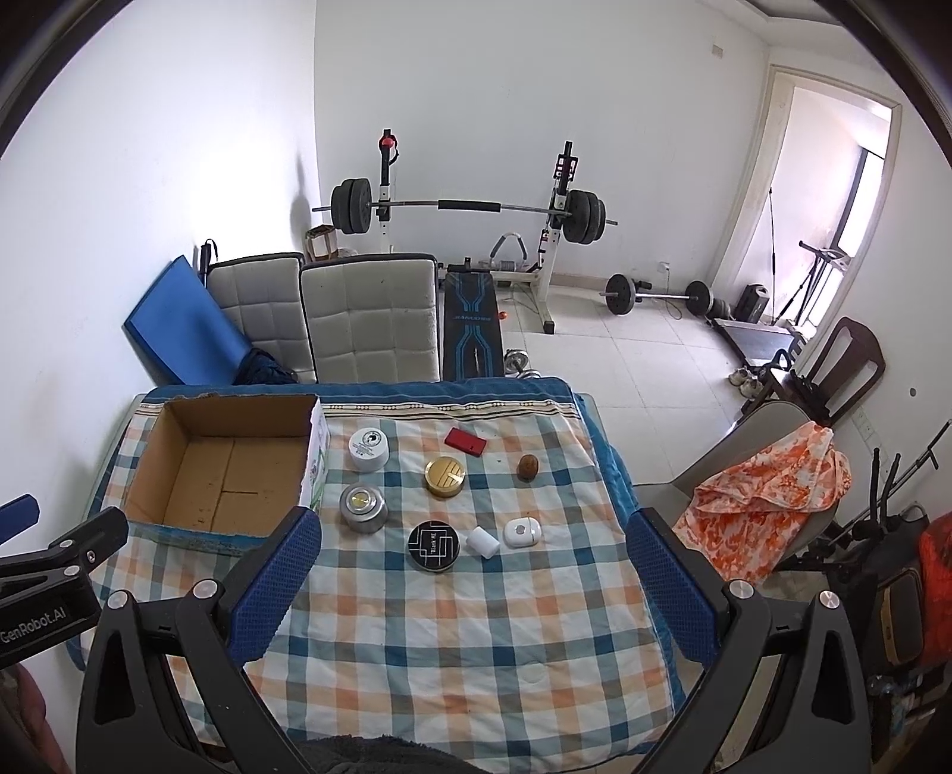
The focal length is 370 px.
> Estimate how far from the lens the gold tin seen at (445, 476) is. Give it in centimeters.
The range from the camera to the gold tin seen at (445, 476) is 58.4 centimeters.
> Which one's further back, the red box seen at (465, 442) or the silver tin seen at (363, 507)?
Between the red box seen at (465, 442) and the silver tin seen at (363, 507), the more distant from the lens is the red box.
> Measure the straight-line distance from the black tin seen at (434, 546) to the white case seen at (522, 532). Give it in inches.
The black tin seen at (434, 546) and the white case seen at (522, 532) are 5.3 inches apart.
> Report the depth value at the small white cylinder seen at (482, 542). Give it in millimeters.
The small white cylinder seen at (482, 542) has a depth from the camera of 514 millimeters.
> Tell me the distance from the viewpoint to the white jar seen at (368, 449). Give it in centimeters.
The estimated depth of the white jar seen at (368, 449) from the camera is 59.5 centimeters.
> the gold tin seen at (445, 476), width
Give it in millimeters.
The gold tin seen at (445, 476) is approximately 67 millimeters in width.
